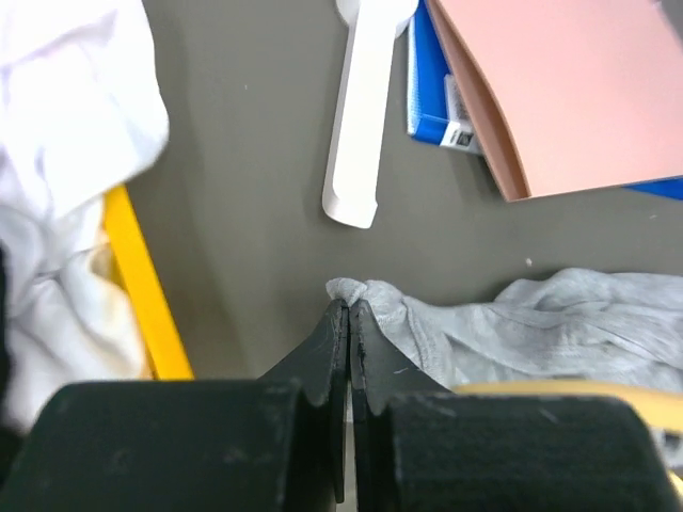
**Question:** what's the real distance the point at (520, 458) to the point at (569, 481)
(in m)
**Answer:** 0.004 m.

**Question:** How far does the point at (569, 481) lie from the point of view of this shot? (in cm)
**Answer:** 2.9 cm.

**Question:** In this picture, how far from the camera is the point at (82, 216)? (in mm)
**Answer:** 159 mm.

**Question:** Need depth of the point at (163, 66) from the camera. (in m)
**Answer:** 0.254 m.

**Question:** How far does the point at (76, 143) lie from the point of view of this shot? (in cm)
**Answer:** 15.3 cm.

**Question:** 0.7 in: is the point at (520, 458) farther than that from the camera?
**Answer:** Yes.

